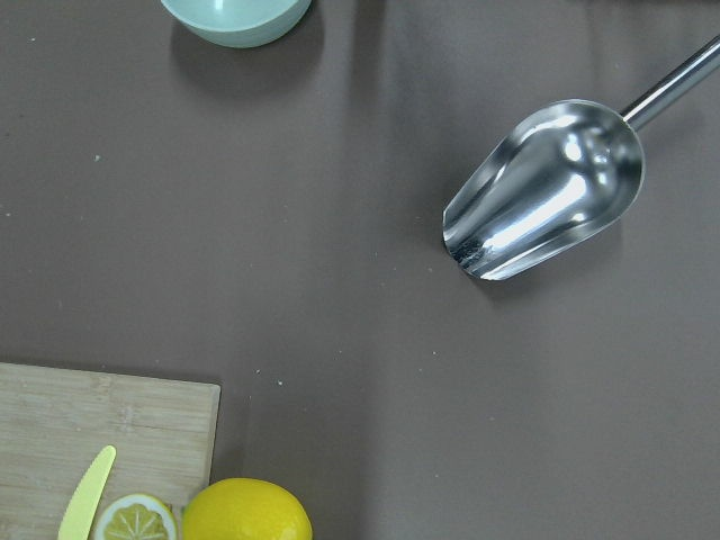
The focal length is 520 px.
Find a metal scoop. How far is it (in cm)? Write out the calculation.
Position in the image: (566, 173)
Opposite edges: (563, 102), (620, 215)
Span in the image = sqrt((620 - 563)^2 + (215 - 102)^2) = 127 px
Physical span: about 9.1 cm
Depth = focal length * physical span / span in the image = 520 * 9.1 / 127 = 37.3 cm
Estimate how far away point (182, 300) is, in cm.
41.7
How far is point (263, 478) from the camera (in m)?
0.39
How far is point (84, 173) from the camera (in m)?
0.45
